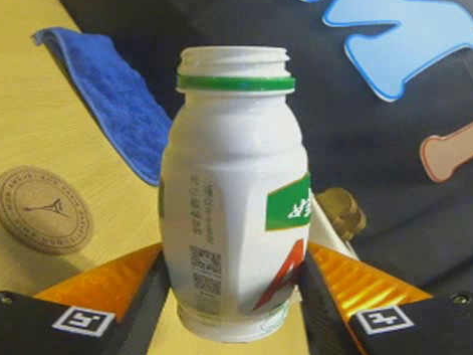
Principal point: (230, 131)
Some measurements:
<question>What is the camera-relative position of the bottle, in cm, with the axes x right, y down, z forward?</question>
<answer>(0.1, 2.2, 9.4)</answer>
